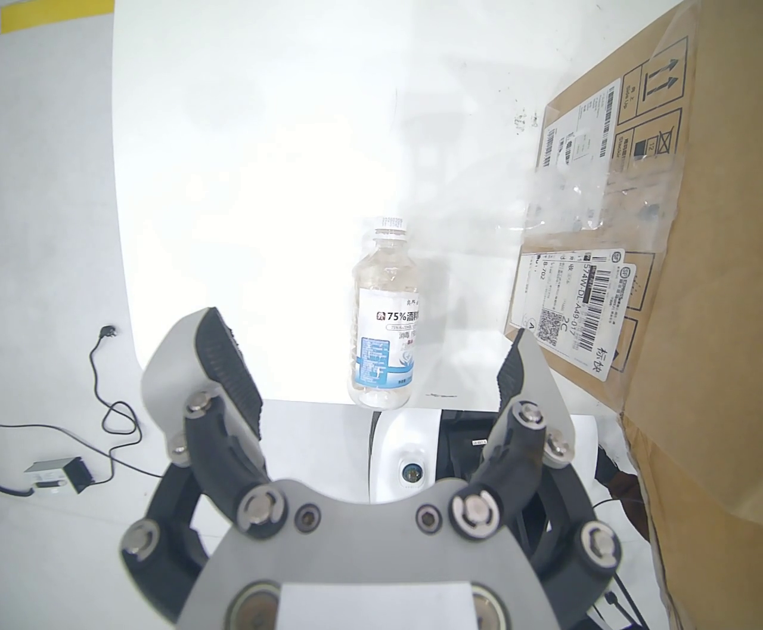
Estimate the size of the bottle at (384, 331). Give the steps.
Real size: about 17.5 cm
Endpoints: (381, 410), (389, 217)
Size in pixels = sqrt((389 - 381)^2 + (410 - 217)^2) = 193 px
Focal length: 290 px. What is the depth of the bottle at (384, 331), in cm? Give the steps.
Distance = focal length * real size / size in pixels = 290 * 17.5 / 193 = 26.3 cm
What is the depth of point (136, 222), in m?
0.286
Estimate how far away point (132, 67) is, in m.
0.250
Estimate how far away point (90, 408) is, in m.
0.995
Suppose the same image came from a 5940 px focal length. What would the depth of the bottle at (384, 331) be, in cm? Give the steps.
Distance = focal length * real size / size in pixels = 5940 * 17.5 / 193 = 538.6 cm
